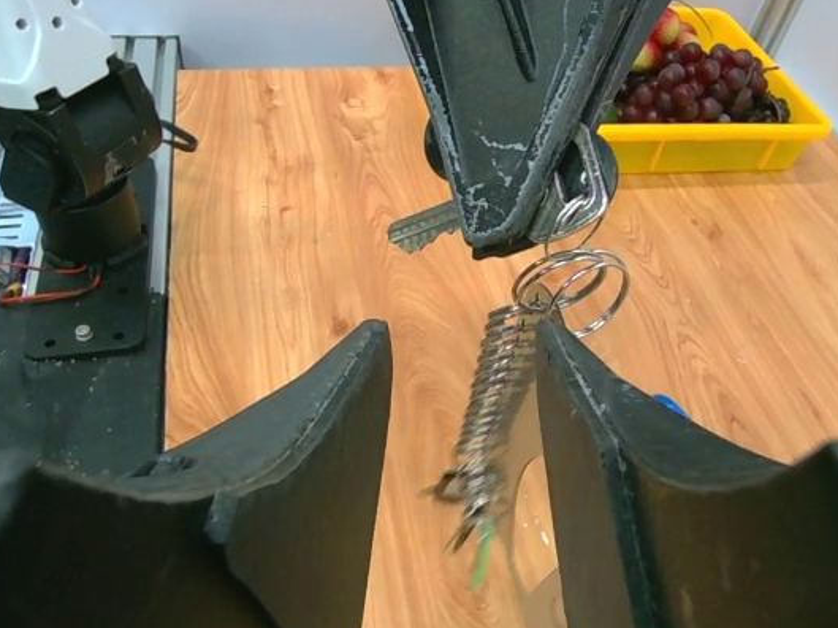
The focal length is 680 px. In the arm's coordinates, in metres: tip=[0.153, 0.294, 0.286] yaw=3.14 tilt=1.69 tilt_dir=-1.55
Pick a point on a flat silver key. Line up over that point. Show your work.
Flat silver key: pixel (420, 224)
Spot straight below the gripper: below the picture
Offset right in the picture ≈ -0.007 m
Offset up in the picture ≈ 0.023 m
Picture right, in the arm's axes = (cos(yaw), sin(yaw)) = (cos(3.14), sin(3.14)) = (-1.000, 0.002)
Picture up, in the arm's axes = (-sin(yaw), cos(yaw)) = (-0.002, -1.000)
Move = offset right × picture right + offset up × picture up = -0.007 × (-1.000, 0.002) + 0.023 × (-0.002, -1.000) = (0.007, -0.023) m
Target = tip + move = (0.153, 0.294) + (0.007, -0.023) = (0.160, 0.271) m
Length of the move = √(0.007² + (-0.023)²) = 0.024 m
Lined up to begin with (within 0.02 m)? 0.024 ≥ 0.02, so no
